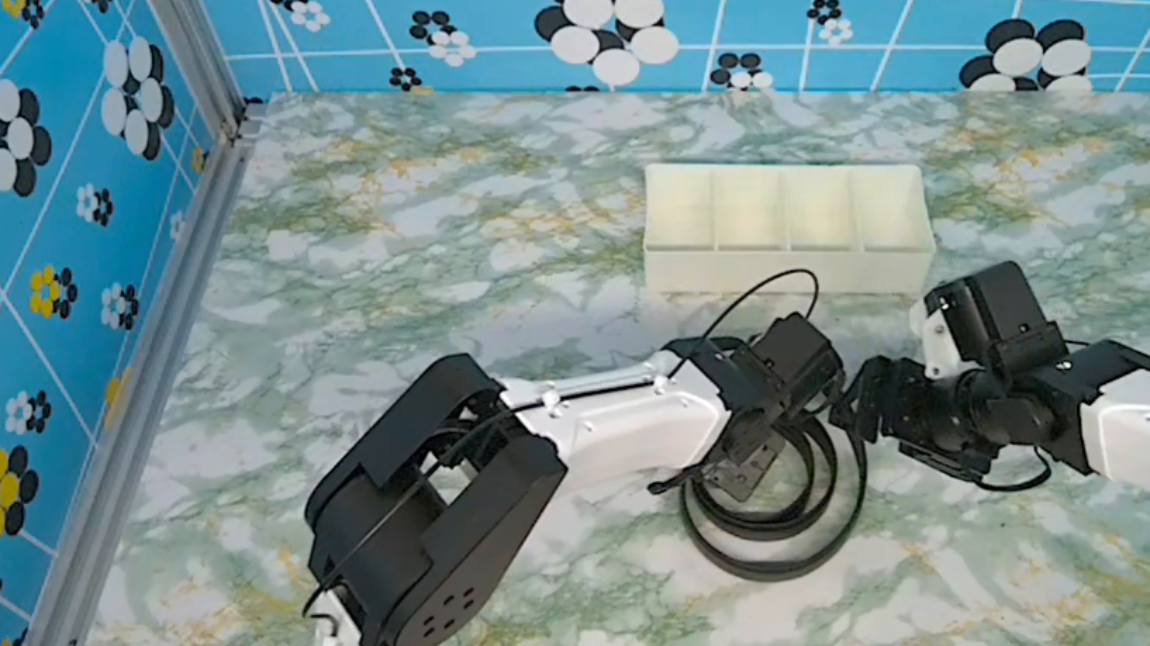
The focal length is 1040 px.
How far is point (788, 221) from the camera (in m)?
1.121
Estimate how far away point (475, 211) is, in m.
1.141
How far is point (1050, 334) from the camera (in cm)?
71.8
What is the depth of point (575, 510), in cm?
92.3
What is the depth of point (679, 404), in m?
0.640
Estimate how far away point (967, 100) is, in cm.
124.9
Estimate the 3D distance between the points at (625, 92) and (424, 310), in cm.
37.1
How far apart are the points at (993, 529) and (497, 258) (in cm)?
55.3
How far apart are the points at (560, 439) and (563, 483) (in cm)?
2.5
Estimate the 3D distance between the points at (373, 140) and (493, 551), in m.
0.790
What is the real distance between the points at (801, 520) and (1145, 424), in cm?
36.7
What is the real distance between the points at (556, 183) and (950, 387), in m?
0.533
